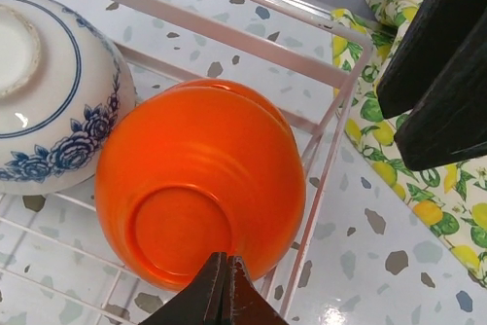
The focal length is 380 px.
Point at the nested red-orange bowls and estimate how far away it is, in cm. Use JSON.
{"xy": [198, 183], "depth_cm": 15.2}
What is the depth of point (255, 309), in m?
0.091
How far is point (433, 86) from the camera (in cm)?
9.5
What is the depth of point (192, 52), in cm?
32.7
